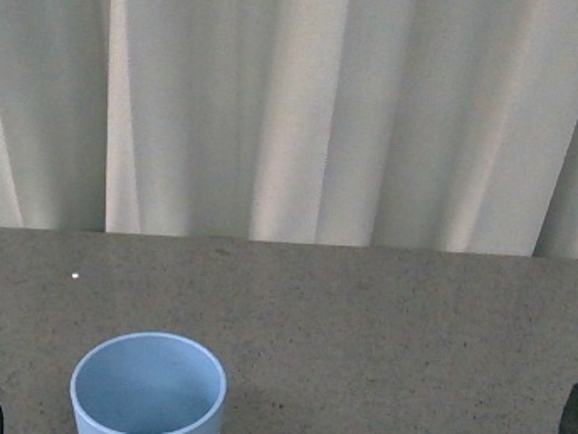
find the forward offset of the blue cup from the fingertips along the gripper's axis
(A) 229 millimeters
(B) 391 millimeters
A
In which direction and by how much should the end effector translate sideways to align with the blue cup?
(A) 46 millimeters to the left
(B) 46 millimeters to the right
A
